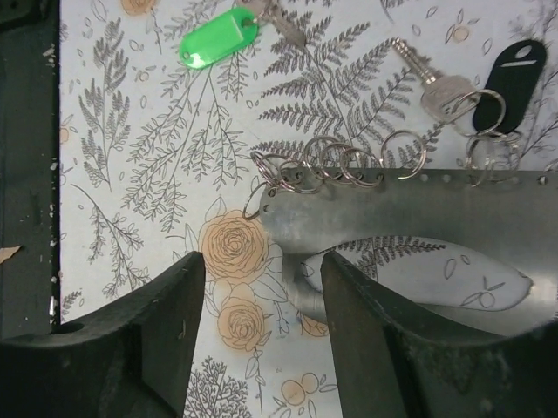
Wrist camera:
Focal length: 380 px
I'm trying to tell which is farther from the camera, the spot at column 86, row 121 or the plain silver key at column 433, row 80.
Answer:
the spot at column 86, row 121
The glossy black oval tag at column 515, row 70 and the spot at column 120, row 289: which of them is farther from the lens?
Answer:
the spot at column 120, row 289
Distance of the spot at column 384, row 124 from the lens in meters? A rough figure will do.
Answer:
0.20 m
